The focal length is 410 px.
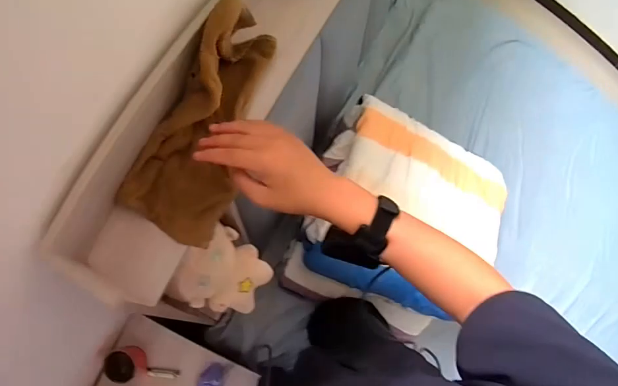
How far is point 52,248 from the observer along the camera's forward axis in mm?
363

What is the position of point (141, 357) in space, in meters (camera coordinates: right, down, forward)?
(-0.367, 0.368, 0.797)

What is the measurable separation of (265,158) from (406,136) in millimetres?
505

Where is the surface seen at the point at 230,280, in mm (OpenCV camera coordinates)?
(-127, 143, 646)

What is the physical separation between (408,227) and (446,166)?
47.6 cm

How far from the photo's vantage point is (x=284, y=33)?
573mm

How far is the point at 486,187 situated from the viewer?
84.7 centimetres

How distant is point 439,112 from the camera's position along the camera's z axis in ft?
3.796

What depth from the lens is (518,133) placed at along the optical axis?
1.205 m

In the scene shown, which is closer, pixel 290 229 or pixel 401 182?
pixel 401 182

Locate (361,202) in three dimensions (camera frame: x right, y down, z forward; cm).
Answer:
(5.3, 0.9, 40.7)

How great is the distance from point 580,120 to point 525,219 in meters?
0.570

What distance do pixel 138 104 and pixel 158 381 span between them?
65.9cm

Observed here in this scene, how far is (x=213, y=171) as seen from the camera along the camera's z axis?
19.38 inches

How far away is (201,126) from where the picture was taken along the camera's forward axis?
500 millimetres

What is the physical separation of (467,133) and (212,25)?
0.933m

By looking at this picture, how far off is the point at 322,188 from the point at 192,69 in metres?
0.236

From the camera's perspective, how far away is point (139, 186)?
1.492 ft

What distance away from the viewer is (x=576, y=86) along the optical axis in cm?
138.8
